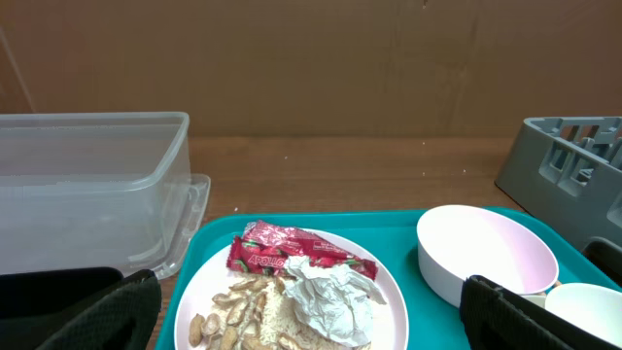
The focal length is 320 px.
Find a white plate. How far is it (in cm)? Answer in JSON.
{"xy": [212, 280], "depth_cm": 29.2}
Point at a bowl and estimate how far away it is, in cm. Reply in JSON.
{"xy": [473, 242], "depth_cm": 34.0}
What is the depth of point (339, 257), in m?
0.280
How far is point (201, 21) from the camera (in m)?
0.512
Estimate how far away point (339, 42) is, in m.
0.544
